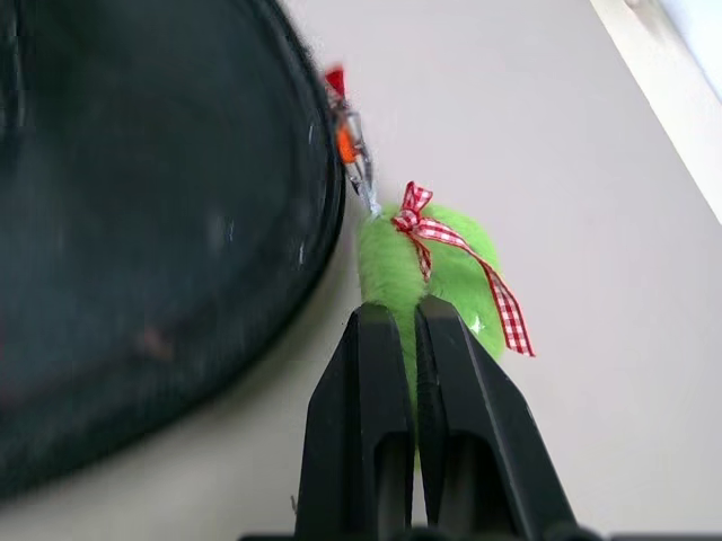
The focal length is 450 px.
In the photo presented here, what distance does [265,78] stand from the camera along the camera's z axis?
0.506ft

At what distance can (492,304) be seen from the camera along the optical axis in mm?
126

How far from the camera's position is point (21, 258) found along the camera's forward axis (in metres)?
0.10

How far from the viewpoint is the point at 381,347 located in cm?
7.6

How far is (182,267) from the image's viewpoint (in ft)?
0.39

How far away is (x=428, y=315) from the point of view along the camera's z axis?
0.08 m

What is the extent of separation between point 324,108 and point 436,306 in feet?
0.28

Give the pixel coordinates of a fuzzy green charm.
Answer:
(439, 265)

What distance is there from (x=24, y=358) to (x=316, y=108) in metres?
0.10

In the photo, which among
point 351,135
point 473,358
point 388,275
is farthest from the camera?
point 351,135

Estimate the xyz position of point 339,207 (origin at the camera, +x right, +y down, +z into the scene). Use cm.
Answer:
(-0.5, -1.9, 13.5)

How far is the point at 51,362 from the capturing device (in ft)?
0.33

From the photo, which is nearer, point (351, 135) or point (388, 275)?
point (388, 275)

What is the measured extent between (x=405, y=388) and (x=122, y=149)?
4.28 inches

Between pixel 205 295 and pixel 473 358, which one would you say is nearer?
pixel 473 358

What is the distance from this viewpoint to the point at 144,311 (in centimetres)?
11.1

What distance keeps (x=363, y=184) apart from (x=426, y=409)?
0.07 meters

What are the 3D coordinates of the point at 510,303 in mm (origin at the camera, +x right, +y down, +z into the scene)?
(47, 10, 135)
